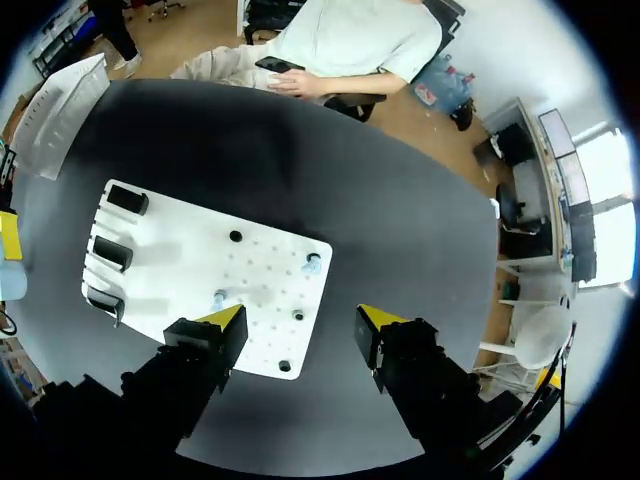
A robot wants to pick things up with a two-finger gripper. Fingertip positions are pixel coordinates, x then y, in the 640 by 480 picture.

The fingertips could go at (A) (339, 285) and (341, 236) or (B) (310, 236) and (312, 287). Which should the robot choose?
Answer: B

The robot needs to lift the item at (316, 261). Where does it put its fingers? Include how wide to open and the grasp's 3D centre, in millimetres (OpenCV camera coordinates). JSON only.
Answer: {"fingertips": [[312, 243], [313, 280]], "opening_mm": 39, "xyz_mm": [5, 29, 214]}

